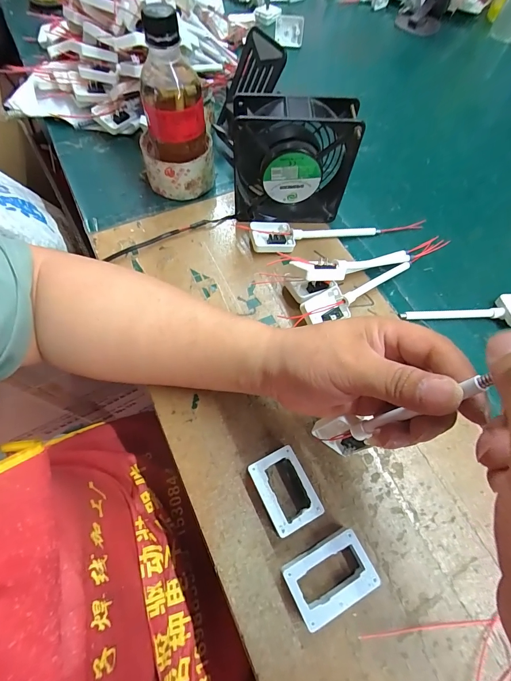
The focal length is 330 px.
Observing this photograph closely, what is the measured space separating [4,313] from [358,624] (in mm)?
339

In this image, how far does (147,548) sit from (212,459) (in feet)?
0.390

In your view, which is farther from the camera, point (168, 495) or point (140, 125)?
point (140, 125)

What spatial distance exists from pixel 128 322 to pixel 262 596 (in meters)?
0.225

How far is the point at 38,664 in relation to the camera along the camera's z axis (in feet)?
0.523

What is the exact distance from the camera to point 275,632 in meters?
0.231

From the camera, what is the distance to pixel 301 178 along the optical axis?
1.107 ft

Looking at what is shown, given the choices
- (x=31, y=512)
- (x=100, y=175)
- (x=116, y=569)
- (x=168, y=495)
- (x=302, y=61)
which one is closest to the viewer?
(x=31, y=512)

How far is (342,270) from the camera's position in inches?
12.73

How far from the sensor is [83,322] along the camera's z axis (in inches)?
9.79

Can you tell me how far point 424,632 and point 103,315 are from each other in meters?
0.328

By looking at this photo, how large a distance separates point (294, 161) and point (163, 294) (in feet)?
0.617

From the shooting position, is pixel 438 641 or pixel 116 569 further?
pixel 116 569

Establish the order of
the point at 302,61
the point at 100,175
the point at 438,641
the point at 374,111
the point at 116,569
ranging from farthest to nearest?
the point at 302,61 > the point at 374,111 > the point at 100,175 > the point at 116,569 > the point at 438,641

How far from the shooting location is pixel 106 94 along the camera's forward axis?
42.7 centimetres

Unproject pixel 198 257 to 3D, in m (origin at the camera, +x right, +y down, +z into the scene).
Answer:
(-0.064, -0.094, 0.367)

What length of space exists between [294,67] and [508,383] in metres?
0.767

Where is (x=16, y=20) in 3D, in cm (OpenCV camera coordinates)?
(-40.7, -54.6, 55.6)

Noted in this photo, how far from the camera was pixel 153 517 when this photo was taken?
340 millimetres

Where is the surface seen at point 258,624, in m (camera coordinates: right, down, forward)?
(0.002, 0.202, 0.232)

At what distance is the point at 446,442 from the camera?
0.289 m

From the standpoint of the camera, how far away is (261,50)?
1.178 ft
